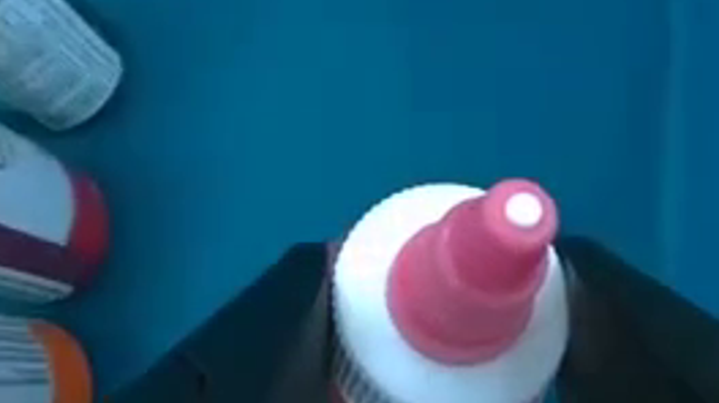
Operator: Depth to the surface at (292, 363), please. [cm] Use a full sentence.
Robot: In this image, the depth of the surface at (292, 363) is roughly 7.6 cm.
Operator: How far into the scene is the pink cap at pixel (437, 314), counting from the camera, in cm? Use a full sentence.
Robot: The range from the camera to the pink cap at pixel (437, 314) is 8.7 cm.
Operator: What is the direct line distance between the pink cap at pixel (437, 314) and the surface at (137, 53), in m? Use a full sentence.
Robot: distance from the pink cap at pixel (437, 314) to the surface at (137, 53) is roughly 0.158 m
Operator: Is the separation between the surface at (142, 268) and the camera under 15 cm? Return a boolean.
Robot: False
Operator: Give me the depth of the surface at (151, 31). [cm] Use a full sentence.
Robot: The z-distance from the camera to the surface at (151, 31) is 22.5 cm.
